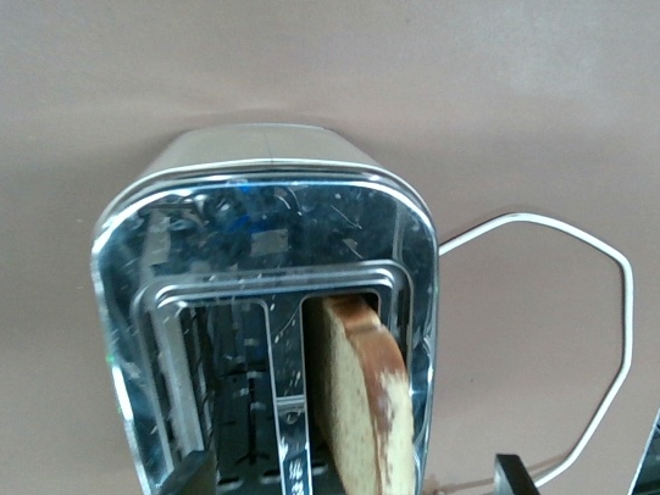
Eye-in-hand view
Q: Need to align with the bread slice located at (359, 372): what's my horizontal and vertical correction? Roughly is fine.
A: 3 mm to the left, then 20 mm up.
Q: Guess how far the bread slice located at (359, 372) is from the lens. Roughly is fine.
A: Roughly 203 mm.
